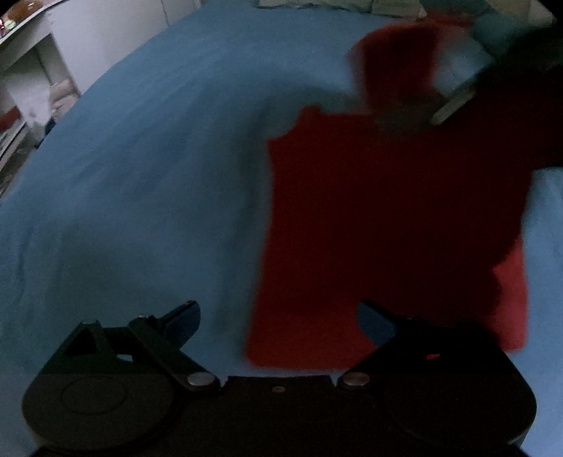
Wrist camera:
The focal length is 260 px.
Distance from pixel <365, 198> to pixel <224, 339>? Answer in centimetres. That's roughly 15.1 cm.
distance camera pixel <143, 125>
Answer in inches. Its depth is about 11.8 in.
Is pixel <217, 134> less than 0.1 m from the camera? No
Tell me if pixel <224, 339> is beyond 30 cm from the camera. No
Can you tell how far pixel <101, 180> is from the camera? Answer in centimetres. 24.9 cm or so.
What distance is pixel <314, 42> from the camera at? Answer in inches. Approximately 16.7 in.
